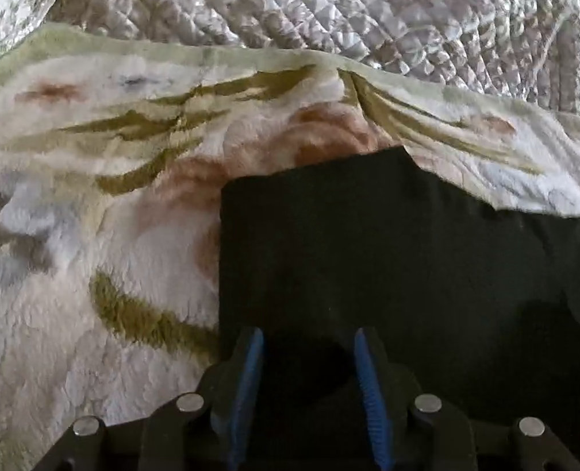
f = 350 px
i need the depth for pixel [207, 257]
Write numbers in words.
seventeen centimetres

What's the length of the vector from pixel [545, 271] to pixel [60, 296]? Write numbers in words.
twenty-seven centimetres

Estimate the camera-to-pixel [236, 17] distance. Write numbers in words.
thirty-nine centimetres

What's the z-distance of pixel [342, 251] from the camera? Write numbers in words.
sixteen centimetres

